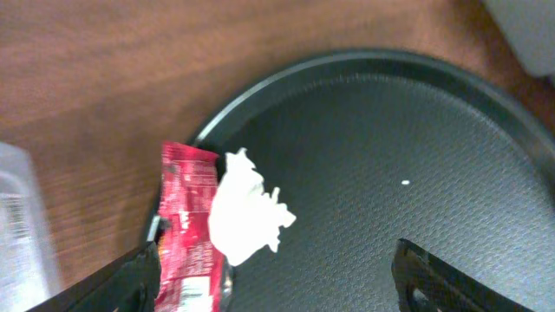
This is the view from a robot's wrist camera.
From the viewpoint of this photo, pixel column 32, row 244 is 19 cm away.
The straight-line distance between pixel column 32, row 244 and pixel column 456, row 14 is 40 cm.
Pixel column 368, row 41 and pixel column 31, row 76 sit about 29 cm from each other.
